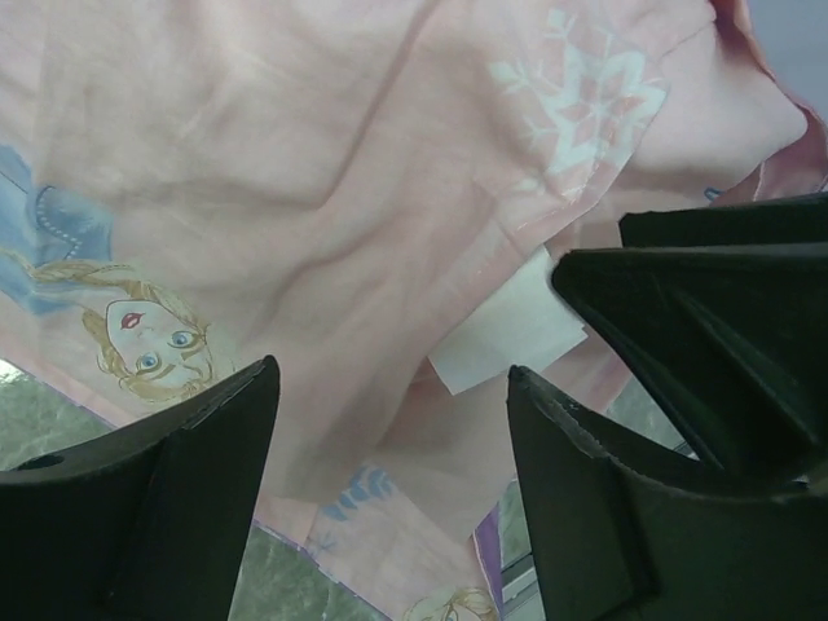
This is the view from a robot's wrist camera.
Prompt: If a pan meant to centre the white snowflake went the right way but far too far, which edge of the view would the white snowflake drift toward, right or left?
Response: Left.

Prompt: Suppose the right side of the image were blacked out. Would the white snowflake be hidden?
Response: Yes.

